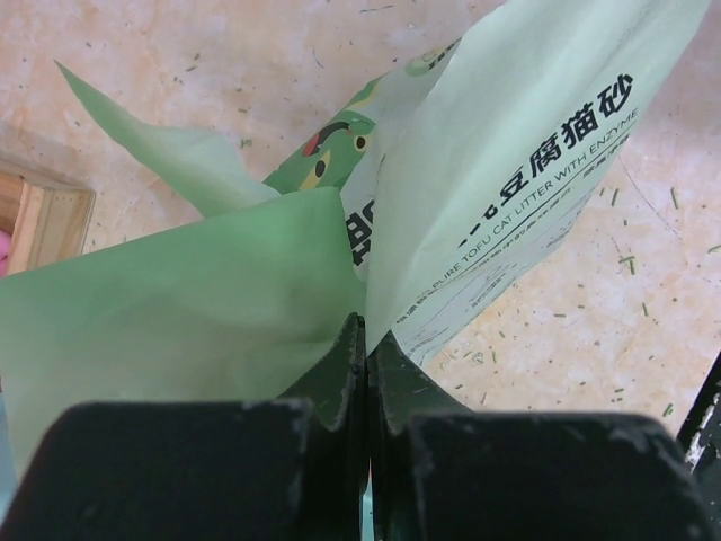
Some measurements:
closer to camera: the point at (x=247, y=103) or the pale green printed plastic bag located at (x=507, y=169)?
the pale green printed plastic bag located at (x=507, y=169)
Give the depth of the point at (x=682, y=330) relative to the camera. In cm, please.
approximately 32.7 centimeters
Need the farther of the point at (x=446, y=158) and the point at (x=460, y=19) from the camera.
the point at (x=460, y=19)
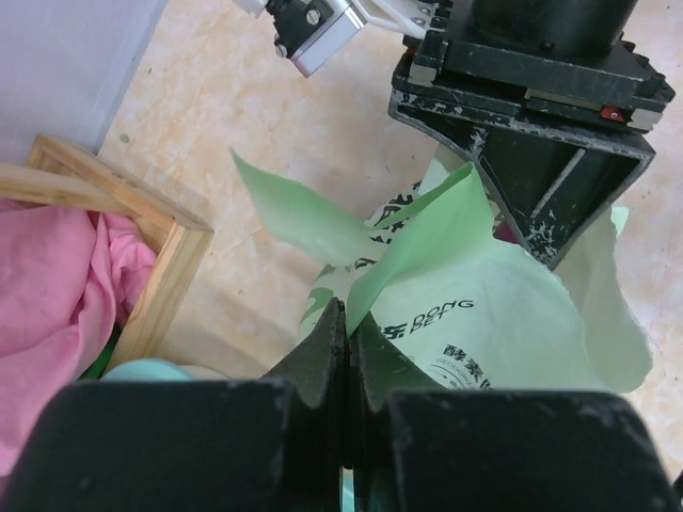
closer to camera: the point at (x=428, y=143) or the point at (x=219, y=413)?
the point at (x=219, y=413)
Give the depth of the point at (x=241, y=308) relative to the camera. In cm, please.
approximately 46.7 centimeters
